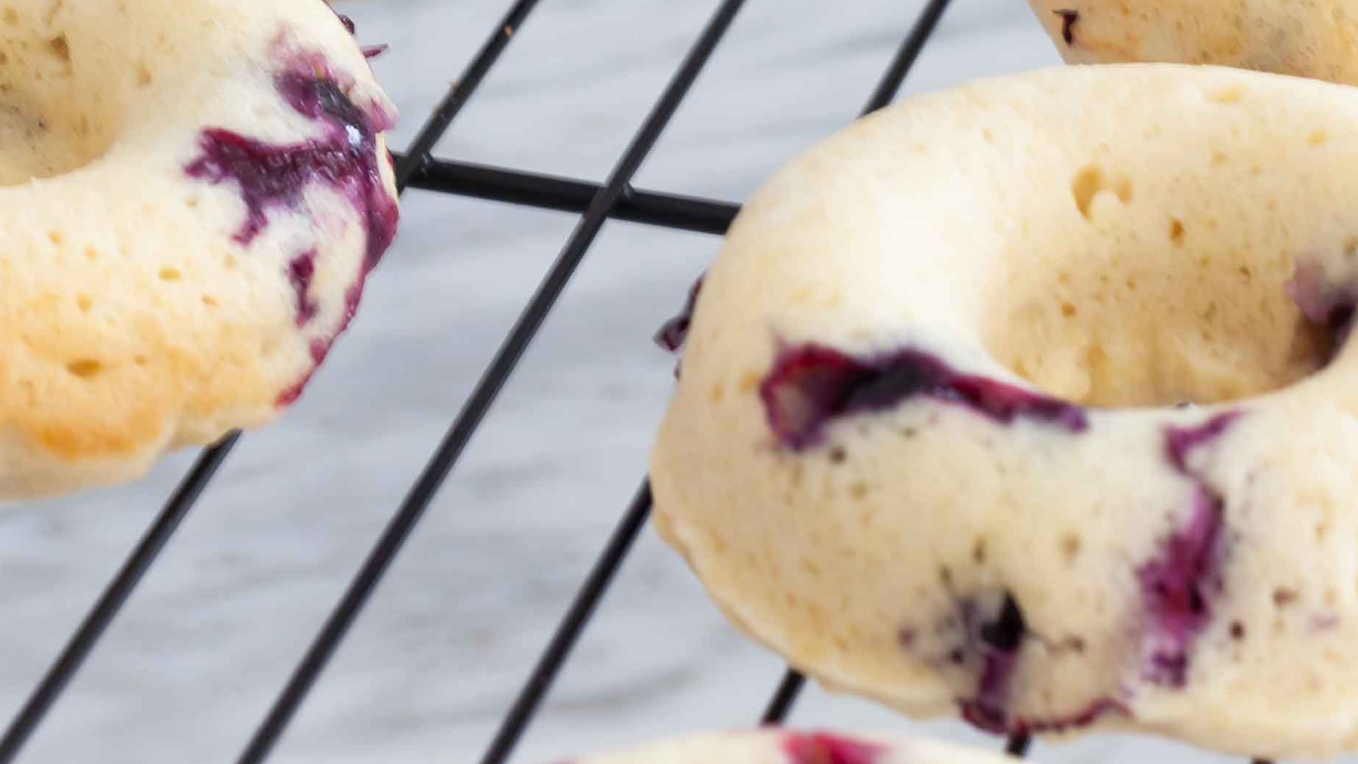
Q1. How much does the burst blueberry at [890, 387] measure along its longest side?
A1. 2.5 cm

